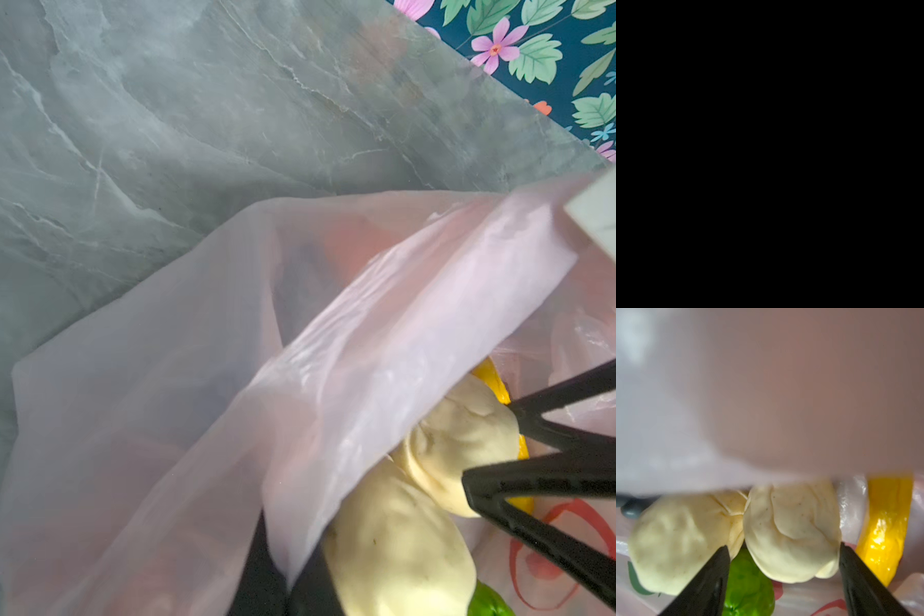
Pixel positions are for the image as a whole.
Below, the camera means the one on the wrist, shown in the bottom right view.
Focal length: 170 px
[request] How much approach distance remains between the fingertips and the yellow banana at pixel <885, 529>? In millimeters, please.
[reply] 17 millimeters
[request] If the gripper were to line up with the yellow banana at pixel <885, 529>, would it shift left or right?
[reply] right
